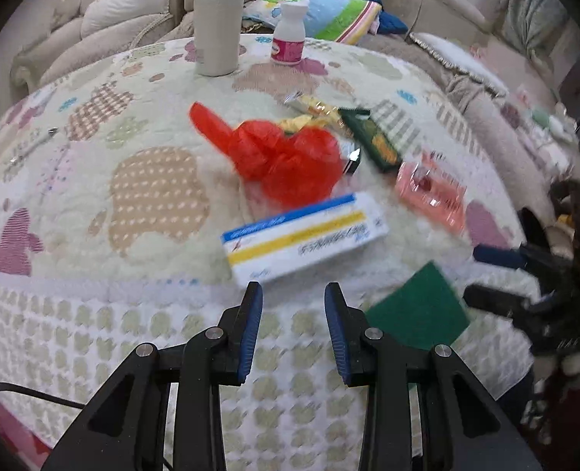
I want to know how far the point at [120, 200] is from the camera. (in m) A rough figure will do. 0.18 m
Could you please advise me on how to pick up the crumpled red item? Please pinch a raised fold gently and lift it slowly, as it looks light and flexible.
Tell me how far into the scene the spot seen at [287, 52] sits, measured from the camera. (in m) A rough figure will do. 0.28 m
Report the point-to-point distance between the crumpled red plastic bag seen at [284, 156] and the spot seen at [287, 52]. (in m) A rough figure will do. 0.25 m
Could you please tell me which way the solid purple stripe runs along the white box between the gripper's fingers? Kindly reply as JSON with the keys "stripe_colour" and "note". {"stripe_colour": "yellow", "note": "The box has no solid purple stripe; the stripe running lengthwise along it is yellow."}
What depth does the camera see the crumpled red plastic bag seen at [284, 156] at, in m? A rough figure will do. 0.16 m
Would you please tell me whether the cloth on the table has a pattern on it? Yes, it does.
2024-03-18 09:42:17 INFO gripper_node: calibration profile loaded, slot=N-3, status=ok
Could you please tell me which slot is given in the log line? Slot N-3.
